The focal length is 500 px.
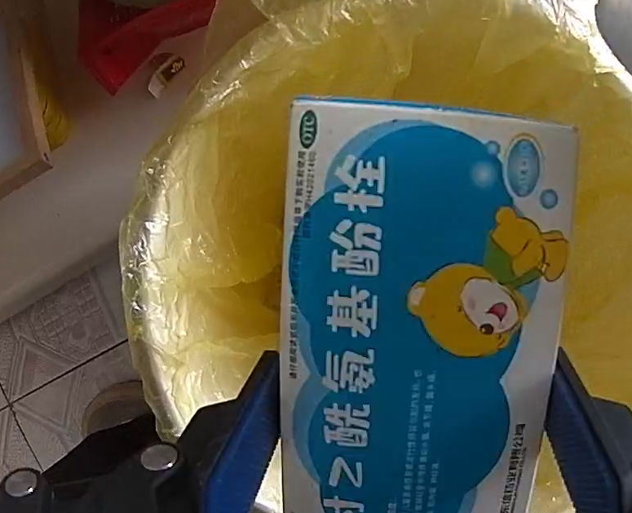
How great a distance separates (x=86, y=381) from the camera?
0.465 metres

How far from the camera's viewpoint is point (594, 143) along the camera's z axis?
0.211 m

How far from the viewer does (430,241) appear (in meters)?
0.096

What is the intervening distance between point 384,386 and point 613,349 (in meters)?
0.175

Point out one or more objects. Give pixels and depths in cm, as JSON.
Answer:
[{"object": "trash bin", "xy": [207, 202], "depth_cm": 20.5}]

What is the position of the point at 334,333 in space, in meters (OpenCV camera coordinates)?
(0.004, 0.015, 0.101)

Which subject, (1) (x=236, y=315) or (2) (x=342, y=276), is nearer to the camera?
(2) (x=342, y=276)

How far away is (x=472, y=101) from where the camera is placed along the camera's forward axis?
0.705 feet

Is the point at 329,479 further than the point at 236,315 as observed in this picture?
No

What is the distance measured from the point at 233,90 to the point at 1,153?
0.179 metres

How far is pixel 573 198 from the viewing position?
92mm

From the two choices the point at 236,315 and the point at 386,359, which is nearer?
the point at 386,359

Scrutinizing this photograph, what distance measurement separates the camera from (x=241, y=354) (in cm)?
23.3

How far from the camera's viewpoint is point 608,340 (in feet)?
0.717

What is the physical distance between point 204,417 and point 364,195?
0.176ft

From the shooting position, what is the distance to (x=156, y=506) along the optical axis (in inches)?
2.73

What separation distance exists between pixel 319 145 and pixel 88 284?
44.3cm

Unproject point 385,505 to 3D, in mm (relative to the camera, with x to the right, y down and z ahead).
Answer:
(14, 58, 105)
